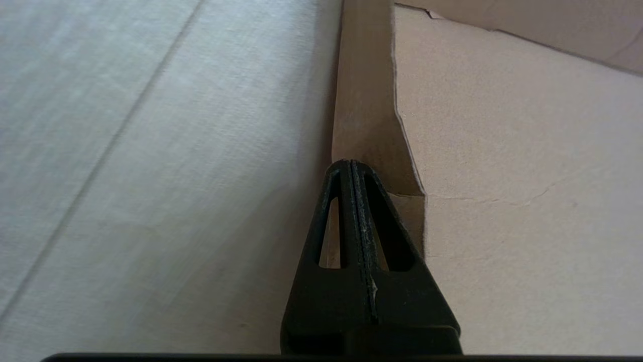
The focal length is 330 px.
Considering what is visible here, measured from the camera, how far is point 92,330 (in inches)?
5.83

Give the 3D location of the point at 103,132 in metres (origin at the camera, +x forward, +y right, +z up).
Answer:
(0.147, -0.099, 0.024)

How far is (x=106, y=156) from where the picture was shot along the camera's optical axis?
0.150m

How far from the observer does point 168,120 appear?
0.154m

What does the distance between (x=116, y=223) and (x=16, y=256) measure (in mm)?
39

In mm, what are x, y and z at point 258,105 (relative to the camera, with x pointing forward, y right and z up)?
(162, -31, 40)

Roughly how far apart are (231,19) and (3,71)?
98mm

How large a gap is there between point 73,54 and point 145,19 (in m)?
0.033

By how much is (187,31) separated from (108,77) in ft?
0.133

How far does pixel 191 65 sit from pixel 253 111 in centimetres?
3.5

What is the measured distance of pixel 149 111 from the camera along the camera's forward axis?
0.497ft

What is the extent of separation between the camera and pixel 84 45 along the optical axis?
0.139m

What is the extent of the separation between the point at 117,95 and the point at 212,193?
0.061 m

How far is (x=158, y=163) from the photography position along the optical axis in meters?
0.156

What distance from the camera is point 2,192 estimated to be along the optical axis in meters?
0.139

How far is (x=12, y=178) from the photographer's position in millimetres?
135

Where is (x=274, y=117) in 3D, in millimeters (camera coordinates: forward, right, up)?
(163, -24, 34)

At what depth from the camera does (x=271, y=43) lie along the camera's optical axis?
0.161m
